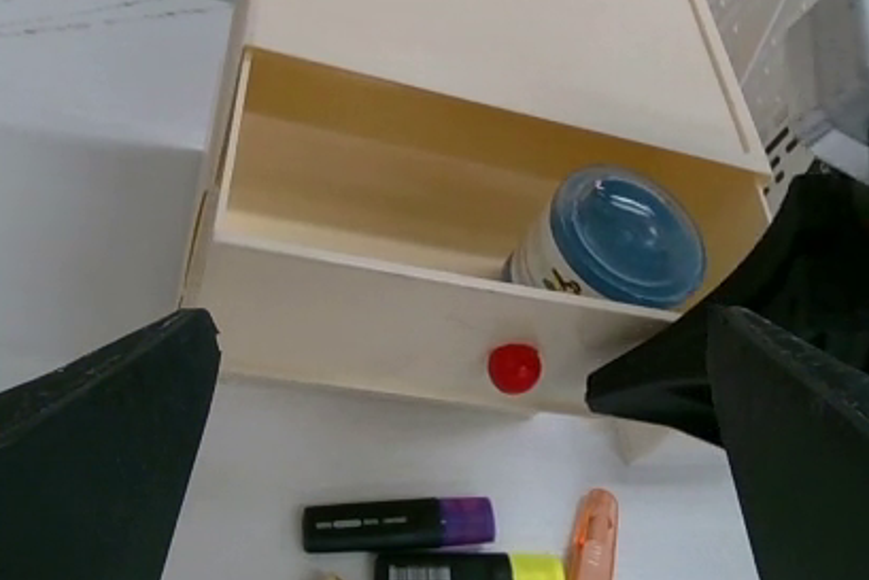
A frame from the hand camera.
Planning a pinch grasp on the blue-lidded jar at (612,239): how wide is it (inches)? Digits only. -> 2.5
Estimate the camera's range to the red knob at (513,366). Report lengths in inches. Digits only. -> 11.4
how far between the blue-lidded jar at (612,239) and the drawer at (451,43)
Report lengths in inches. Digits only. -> 4.0
